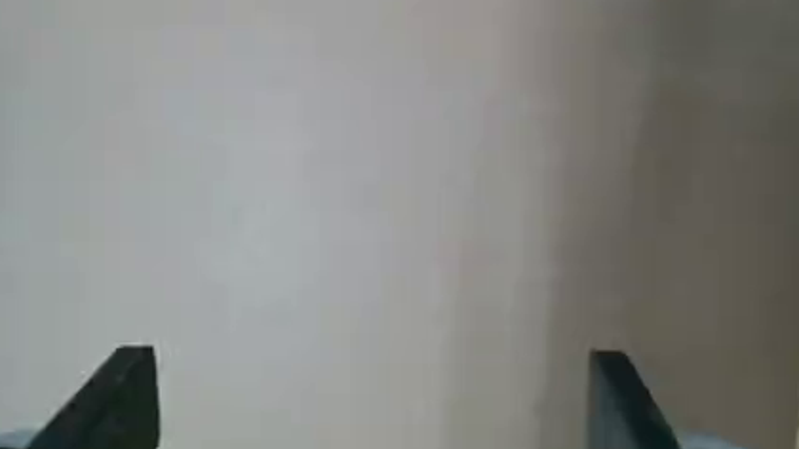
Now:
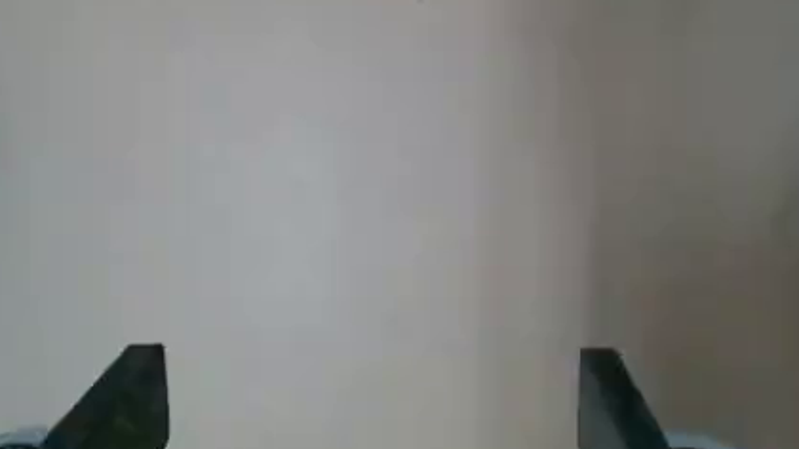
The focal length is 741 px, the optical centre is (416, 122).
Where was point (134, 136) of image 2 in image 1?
[118, 95]
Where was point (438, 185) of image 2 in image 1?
[415, 170]
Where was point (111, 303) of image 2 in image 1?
[82, 260]
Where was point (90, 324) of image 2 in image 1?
[59, 279]
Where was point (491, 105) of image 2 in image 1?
[474, 95]
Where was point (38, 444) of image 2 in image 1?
on the gripper
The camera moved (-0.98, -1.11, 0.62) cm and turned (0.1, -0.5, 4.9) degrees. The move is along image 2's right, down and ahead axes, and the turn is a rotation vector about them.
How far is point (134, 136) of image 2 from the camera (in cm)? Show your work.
Match in image 1: (118, 95)
Lens distortion: small
Without the rotation = (118, 95) rotated by (-0.1, 0.5, -4.9) degrees = (124, 122)
Disparity in y = 122 - 136 = -14 px
Pixels from centre = 122 - 122 = 0 px
Depth = (focal length · move down - pixels from centre · move ahead) / disparity = (741 · (-1.11) - 0 · 0.62) / (-14) = (-822.51 - 0) / (-14) = -822.51 / (-14) = 58.8 cm
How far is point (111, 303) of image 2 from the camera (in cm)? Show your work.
Match in image 1: (82, 260)
Lens distortion: small
Without the rotation = (82, 260) rotated by (-0.1, 0.5, -4.9) degrees = (103, 288)
Disparity in y = 288 - 303 = -15 px
Pixels from centre = 288 - 122 = 166 px
Depth = (focal length · move down - pixels from centre · move ahead) / disparity = (741 · (-1.11) - 166 · 0.62) / (-15) = (-822.51 - 102.92) / (-15) = -925.43 / (-15) = 61.7 cm
